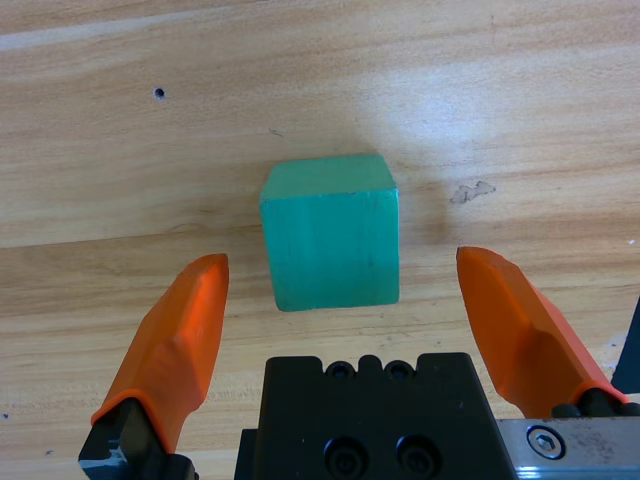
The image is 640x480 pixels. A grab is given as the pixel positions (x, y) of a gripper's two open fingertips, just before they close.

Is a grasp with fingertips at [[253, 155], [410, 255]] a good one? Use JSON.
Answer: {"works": true}

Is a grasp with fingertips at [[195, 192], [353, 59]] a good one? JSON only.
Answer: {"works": false, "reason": "slips"}

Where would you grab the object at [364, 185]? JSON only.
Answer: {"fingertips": [[247, 221], [417, 211]]}

